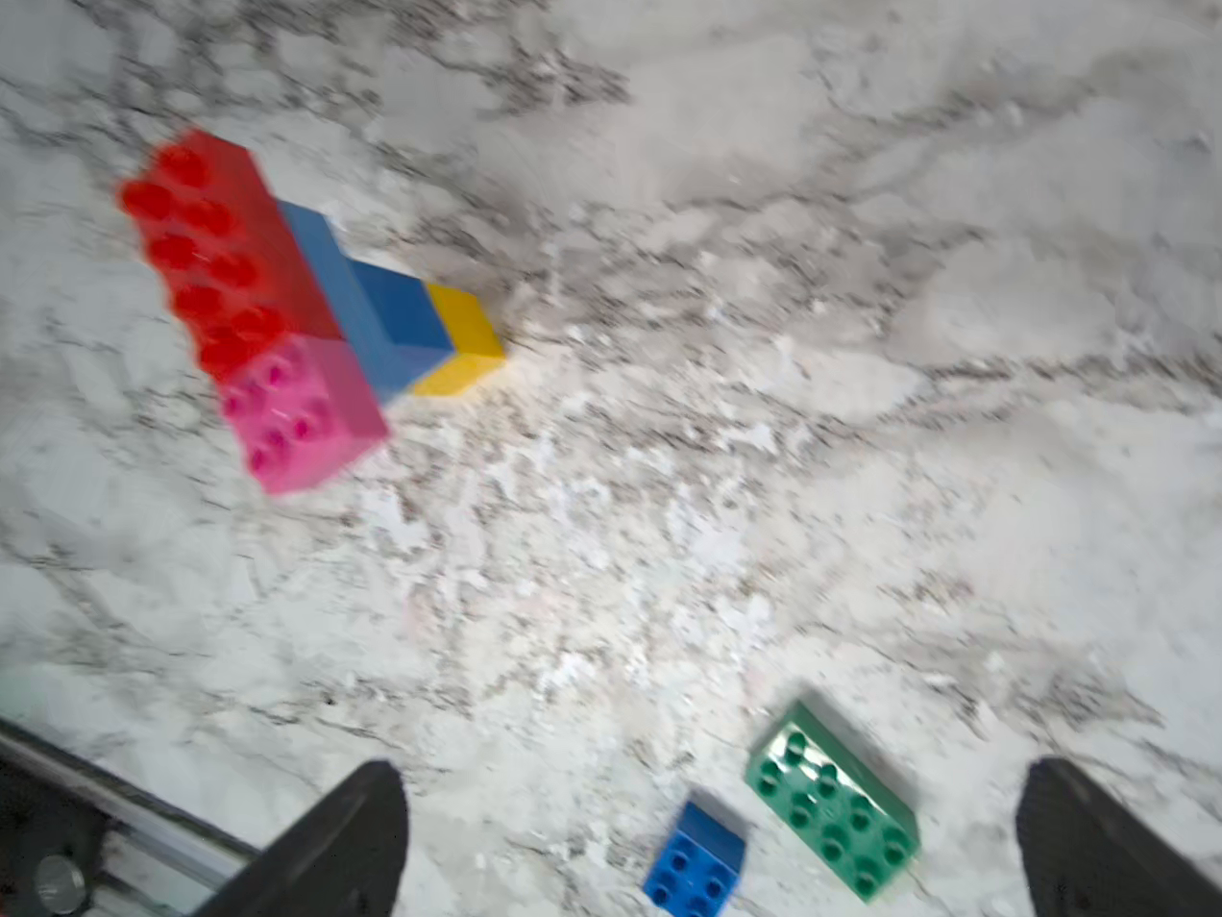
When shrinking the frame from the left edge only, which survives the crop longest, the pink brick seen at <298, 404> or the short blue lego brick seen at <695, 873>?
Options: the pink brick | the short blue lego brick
the short blue lego brick
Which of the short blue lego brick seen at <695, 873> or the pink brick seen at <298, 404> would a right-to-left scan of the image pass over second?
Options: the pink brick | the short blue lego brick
the pink brick
